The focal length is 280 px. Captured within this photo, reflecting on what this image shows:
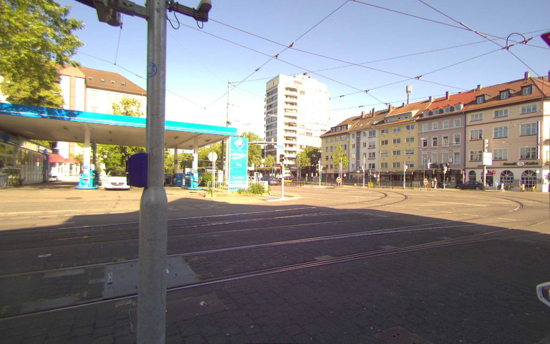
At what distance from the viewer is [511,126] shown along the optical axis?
48266 millimetres

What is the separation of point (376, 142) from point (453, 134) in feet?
62.3

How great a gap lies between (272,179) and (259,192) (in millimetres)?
26746

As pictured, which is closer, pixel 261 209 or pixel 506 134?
pixel 261 209

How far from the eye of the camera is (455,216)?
9.75m

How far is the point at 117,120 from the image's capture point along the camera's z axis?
19.7m

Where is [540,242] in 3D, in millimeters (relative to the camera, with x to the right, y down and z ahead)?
(5723, 1432, 6128)

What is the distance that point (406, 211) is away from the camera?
10.8 metres

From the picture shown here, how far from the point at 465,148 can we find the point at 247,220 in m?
59.9

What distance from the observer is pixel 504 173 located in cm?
4922

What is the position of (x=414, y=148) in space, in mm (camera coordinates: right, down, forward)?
(31140, -5594, 63712)

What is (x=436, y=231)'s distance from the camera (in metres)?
7.00

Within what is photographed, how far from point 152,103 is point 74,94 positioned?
59.5 metres

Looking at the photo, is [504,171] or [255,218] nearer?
[255,218]

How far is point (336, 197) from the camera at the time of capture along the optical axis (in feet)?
58.4

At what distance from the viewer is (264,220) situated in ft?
27.0

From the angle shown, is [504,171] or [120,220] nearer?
[120,220]

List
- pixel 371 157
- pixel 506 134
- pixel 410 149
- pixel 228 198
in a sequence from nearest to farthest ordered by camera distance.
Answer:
pixel 228 198, pixel 506 134, pixel 410 149, pixel 371 157

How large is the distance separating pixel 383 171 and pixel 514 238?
216 feet

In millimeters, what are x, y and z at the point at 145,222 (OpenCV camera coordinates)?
(-3564, 1274, 7662)

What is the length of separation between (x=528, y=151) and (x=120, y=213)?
59.7 meters

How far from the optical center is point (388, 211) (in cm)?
1056

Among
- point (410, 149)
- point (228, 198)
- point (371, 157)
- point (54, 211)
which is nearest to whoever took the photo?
point (54, 211)
